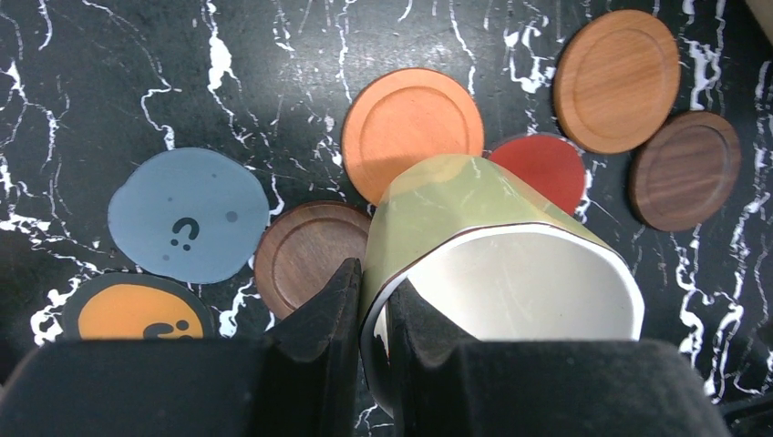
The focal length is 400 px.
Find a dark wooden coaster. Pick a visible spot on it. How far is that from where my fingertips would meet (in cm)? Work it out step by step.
Where the fingertips would meet: pixel (373, 269), depth ≈ 14.9 cm
Dark wooden coaster: pixel (685, 167), depth ≈ 28.5 cm
Forward = object depth − fingertip depth = 28.5 − 14.9 = 13.6 cm
Right of the fingertips ≈ 22.7 cm
Down from the fingertips ≈ -5.8 cm
Straight-line distance = √(forward² + right² + down²) = √(13.6² + 22.7² + (-5.8)²) = 27.1 cm
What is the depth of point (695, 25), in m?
0.263
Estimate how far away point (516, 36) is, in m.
0.243
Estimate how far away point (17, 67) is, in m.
0.201
